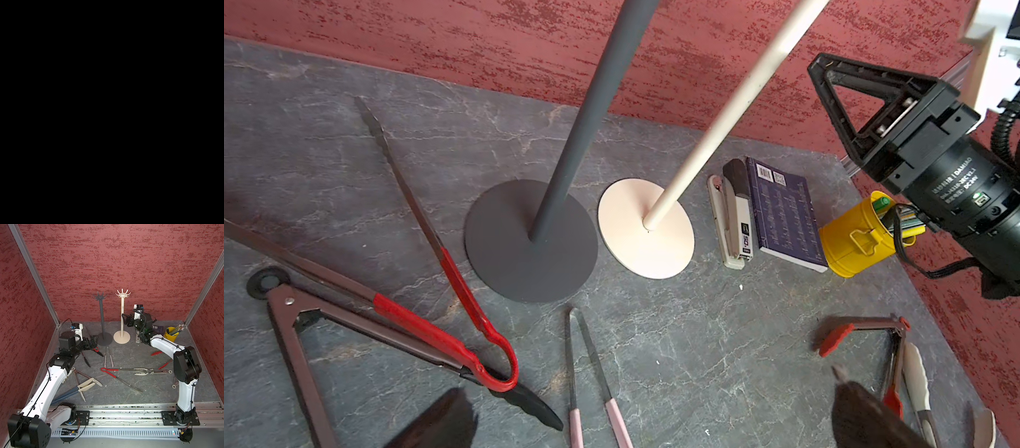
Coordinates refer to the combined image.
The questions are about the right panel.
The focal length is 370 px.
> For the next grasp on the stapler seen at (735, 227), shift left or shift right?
right
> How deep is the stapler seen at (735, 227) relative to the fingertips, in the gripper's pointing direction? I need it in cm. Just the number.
37.8
